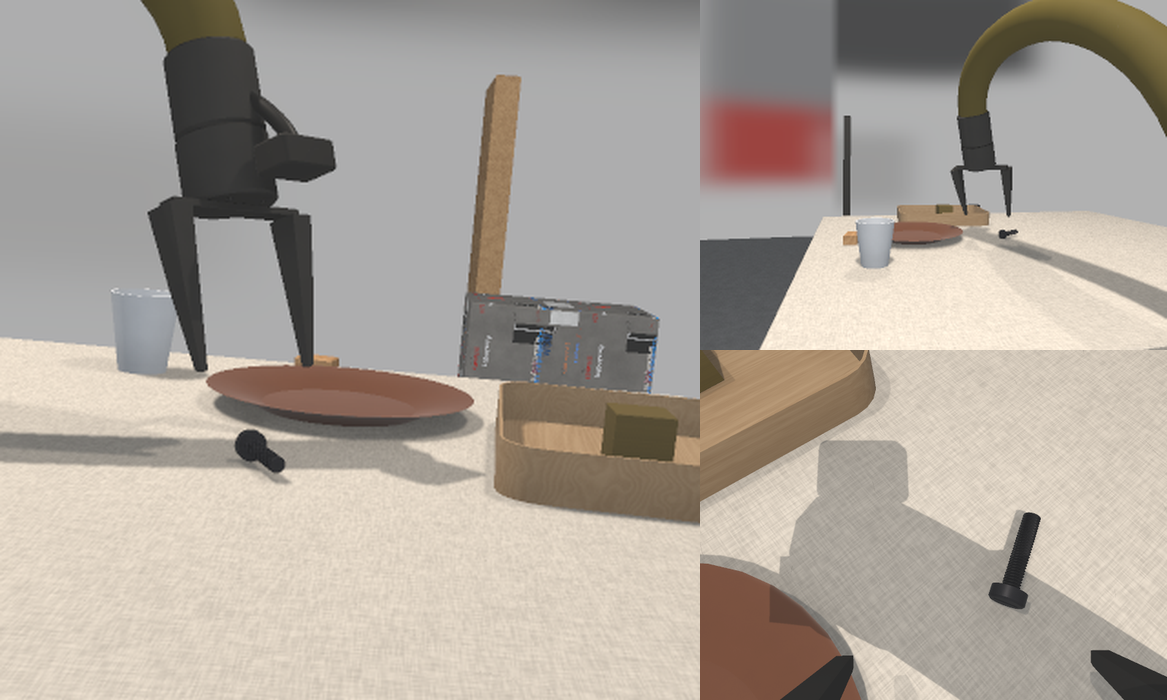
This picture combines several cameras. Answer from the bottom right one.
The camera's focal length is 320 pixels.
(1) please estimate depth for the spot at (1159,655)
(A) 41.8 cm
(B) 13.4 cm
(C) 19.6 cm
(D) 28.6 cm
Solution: (C)
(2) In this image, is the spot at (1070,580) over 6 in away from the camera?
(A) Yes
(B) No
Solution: (A)
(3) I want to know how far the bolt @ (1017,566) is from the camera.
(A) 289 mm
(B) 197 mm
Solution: (B)
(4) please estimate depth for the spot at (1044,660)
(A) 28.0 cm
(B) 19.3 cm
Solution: (B)
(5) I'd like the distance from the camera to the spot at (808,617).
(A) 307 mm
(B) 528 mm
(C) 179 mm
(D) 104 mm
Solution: (C)
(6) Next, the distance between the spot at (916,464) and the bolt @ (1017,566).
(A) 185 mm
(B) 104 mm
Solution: (B)
